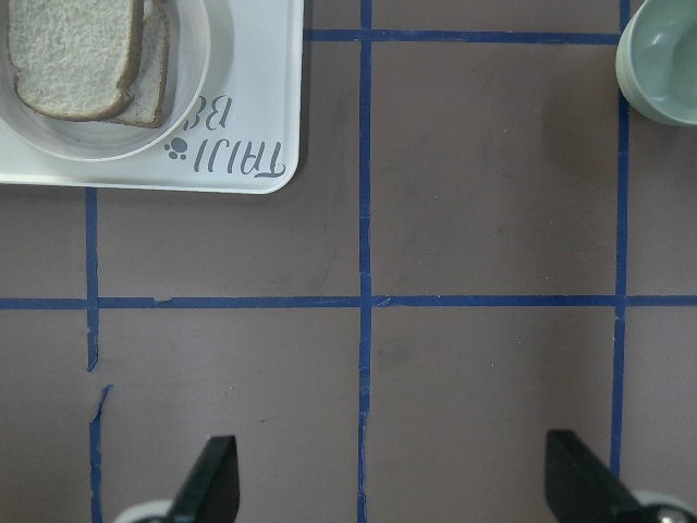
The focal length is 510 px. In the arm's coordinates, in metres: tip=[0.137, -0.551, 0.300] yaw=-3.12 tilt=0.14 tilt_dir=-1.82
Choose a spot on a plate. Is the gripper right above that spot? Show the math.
Plate: pixel (69, 141)
Going straight down, the gripper lands at: (353, 331)
Offset right in the picture ≈ -0.250 m
Offset up in the picture ≈ 0.175 m
Picture right, in the arm's axes = (cos(yaw), sin(yaw)) = (cos(-3.12), sin(-3.12)) = (-1.000, -0.022)
Picture up, in the arm's axes = (-sin(yaw), cos(yaw)) = (0.022, -1.000)
Move = offset right * picture right + offset up * picture up = -0.250 * (-1.000, -0.022) + 0.175 * (0.022, -1.000) = (0.254, -0.169) m
Target = tip + move = (0.137, -0.551) + (0.254, -0.169) = (0.391, -0.720) m
Length of the move = sqrt(0.254^2 + (-0.169)^2) = 0.305 m
Lined up (within 0.02 m)? 0.305 >= 0.02, so no
